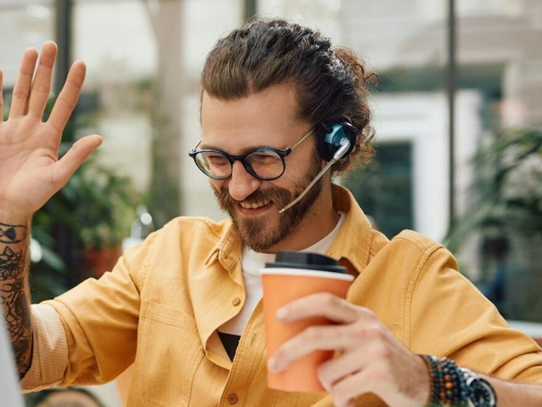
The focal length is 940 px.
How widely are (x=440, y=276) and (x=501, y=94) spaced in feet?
13.0

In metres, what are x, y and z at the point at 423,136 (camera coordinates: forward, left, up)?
(5.28, -0.82, 0.36)

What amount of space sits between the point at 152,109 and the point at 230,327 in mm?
3997

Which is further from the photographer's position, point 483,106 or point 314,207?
point 483,106

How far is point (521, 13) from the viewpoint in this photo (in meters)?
5.33

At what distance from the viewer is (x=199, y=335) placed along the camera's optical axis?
152cm

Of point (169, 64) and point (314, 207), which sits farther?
point (169, 64)

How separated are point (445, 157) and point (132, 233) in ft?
5.78

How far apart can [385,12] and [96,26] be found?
166 cm

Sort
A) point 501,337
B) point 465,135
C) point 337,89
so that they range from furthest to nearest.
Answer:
point 465,135, point 337,89, point 501,337

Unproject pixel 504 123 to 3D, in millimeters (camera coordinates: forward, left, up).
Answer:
(5265, -1237, 422)

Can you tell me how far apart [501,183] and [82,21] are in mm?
2545

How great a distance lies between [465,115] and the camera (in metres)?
5.28

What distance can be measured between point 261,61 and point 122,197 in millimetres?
3750

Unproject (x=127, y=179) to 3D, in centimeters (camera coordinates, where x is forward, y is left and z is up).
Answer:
(533, 82, 14)

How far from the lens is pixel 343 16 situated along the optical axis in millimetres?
5394

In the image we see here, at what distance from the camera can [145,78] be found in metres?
5.47

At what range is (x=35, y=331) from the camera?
156cm

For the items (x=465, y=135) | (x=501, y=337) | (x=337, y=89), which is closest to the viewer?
(x=501, y=337)

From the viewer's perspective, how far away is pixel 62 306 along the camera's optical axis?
166 centimetres

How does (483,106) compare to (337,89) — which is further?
(483,106)

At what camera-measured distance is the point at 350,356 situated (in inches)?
40.6

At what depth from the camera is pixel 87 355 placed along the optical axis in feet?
5.45
